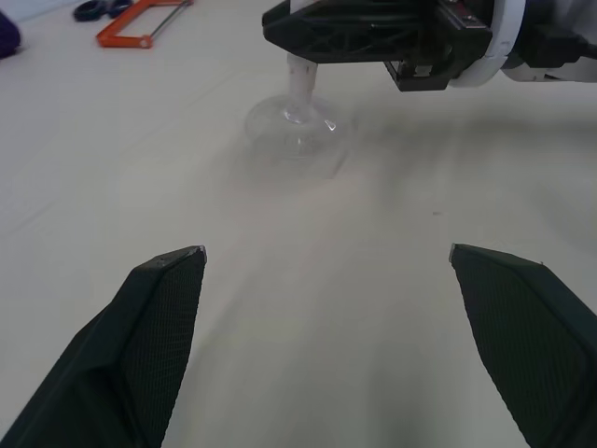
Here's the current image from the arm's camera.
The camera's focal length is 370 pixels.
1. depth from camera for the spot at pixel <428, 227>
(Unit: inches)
Around 8.0 in.
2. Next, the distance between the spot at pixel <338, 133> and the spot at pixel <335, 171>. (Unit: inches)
About 1.8 in apart.
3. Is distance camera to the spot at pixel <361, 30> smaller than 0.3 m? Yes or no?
Yes
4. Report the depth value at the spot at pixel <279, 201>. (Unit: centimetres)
Looks like 22.7 cm.
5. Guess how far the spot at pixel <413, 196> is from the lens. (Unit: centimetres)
Somewhere near 22.2 cm.
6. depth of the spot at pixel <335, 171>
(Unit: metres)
I'd estimate 0.243 m.
